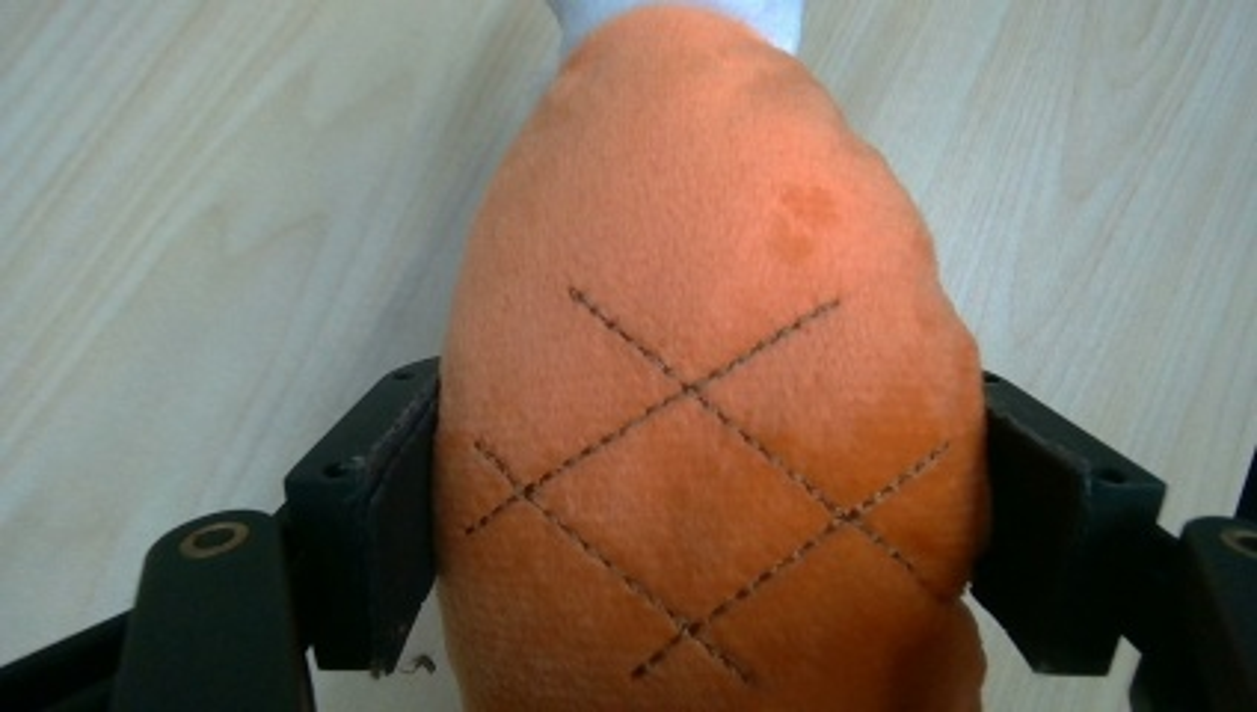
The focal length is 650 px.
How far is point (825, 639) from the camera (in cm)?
6.9
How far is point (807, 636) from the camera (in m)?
0.069
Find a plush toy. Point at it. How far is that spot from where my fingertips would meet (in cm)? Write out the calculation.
Where the fingertips would meet: at (683, 399), depth ~ 11.4 cm
Plush toy: at (712, 479), depth ~ 6.9 cm
Ahead = object depth - fingertip depth = 6.9 - 11.4 = -4.5 cm
Right of the fingertips ~ -0.1 cm
Down from the fingertips ~ 0.6 cm
Total distance = sqrt(ahead**2 + right**2 + down**2) = sqrt((-4.5)**2 + (-0.1)**2 + 0.6**2) = 4.5 cm
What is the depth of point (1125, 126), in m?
0.177
